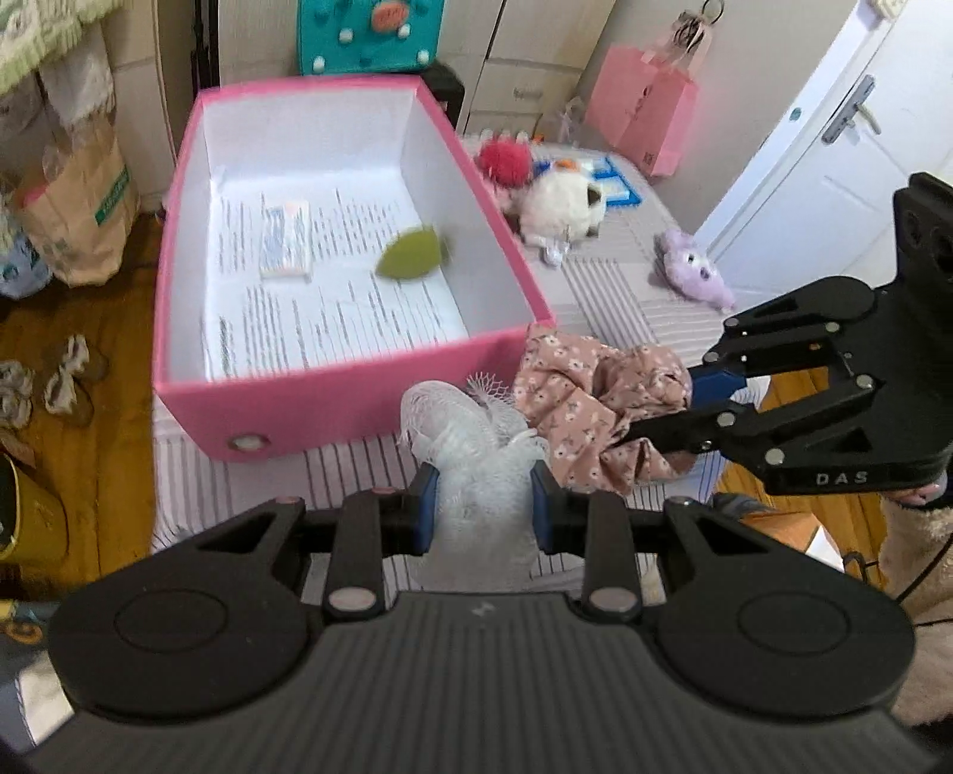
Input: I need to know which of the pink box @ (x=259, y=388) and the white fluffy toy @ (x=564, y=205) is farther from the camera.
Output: the white fluffy toy
